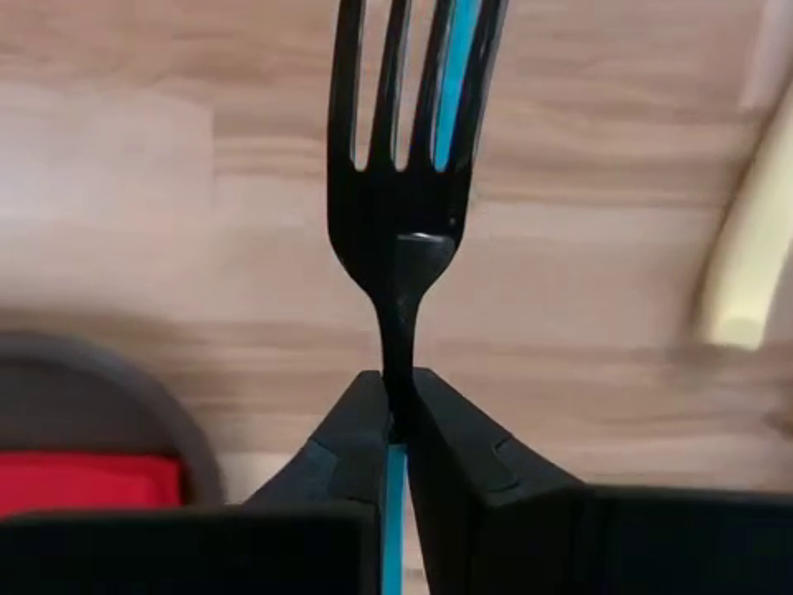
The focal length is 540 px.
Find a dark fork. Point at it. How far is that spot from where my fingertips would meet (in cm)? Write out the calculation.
Where the fingertips would meet: at (396, 392), depth ≈ 10.9 cm
Dark fork: at (394, 207), depth ≈ 9.7 cm
Ahead = object depth - fingertip depth = 9.7 - 10.9 = -1.2 cm
Right of the fingertips ≈ -0.2 cm
Down from the fingertips ≈ -3.5 cm
Straight-line distance = √(ahead² + right² + down²) = √((-1.2)² + (-0.2)² + (-3.5)²) = 3.7 cm
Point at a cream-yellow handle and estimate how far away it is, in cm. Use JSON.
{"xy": [750, 250], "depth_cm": 17.3}
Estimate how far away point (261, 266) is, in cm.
19.0
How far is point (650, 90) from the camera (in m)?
0.170
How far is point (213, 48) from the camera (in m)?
0.171
